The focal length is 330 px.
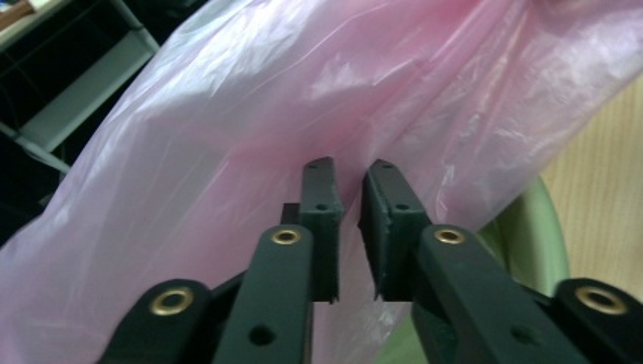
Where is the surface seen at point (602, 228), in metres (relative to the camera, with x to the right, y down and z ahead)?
(0.234, 0.038, 0.272)

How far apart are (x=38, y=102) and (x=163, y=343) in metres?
2.017

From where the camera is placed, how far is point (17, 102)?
1.471 metres

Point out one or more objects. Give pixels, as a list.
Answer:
- bag (228, 152)

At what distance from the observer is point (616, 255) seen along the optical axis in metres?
0.258

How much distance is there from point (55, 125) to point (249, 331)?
6.346 feet

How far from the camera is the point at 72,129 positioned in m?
1.560

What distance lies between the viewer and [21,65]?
1.457 m

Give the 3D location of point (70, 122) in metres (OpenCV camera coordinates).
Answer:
(-1.197, -0.287, 1.556)

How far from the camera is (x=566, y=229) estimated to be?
28.0 centimetres

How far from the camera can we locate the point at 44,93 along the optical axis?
154.4 centimetres

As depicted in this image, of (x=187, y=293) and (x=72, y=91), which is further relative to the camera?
(x=72, y=91)

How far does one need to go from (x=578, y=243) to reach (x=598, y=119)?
140mm

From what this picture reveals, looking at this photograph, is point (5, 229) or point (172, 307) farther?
point (5, 229)

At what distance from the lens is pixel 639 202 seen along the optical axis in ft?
0.894

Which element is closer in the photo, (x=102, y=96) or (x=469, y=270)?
(x=469, y=270)

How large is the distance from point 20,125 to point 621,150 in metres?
2.009

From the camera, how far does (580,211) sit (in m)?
0.285
